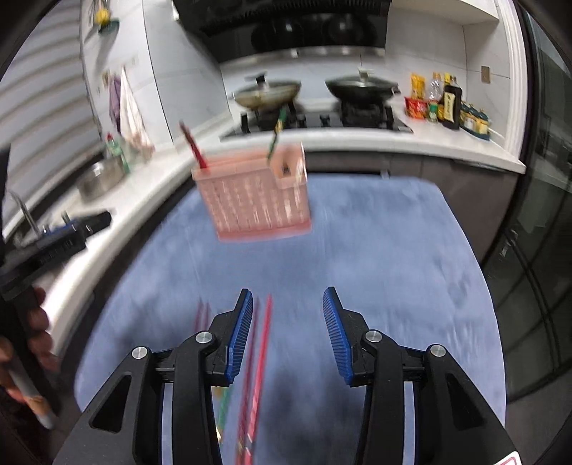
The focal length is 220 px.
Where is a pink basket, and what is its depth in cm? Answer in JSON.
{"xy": [253, 197], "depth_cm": 35.7}
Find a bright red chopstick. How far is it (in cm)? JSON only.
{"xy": [203, 165], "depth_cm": 36.5}
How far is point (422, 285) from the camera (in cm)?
28.5
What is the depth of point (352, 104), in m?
0.79
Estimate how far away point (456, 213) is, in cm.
71.7
